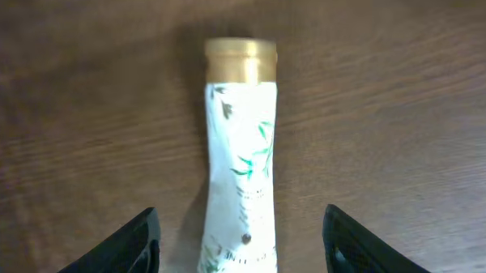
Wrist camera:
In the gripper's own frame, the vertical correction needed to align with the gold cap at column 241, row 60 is 1.5 in up.
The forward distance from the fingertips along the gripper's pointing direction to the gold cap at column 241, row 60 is 3.5 in.
